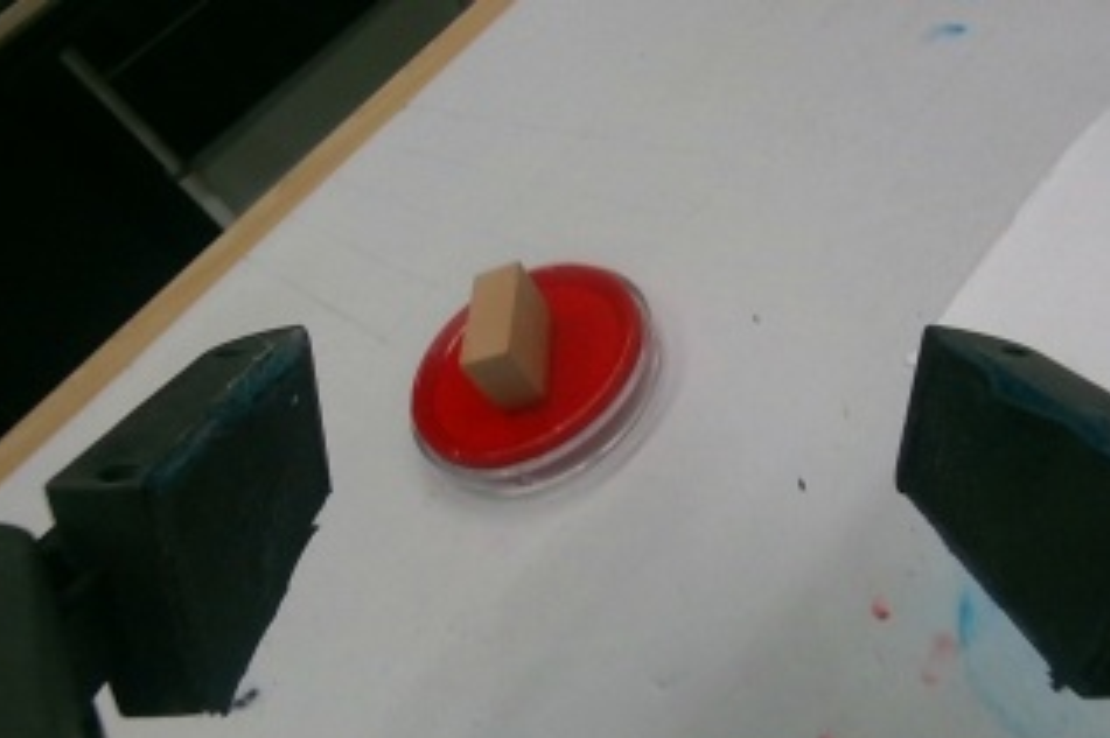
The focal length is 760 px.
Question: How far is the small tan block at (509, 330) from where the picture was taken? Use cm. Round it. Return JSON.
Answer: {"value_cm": 20}

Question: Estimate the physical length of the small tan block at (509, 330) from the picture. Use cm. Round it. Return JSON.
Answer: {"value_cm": 4}

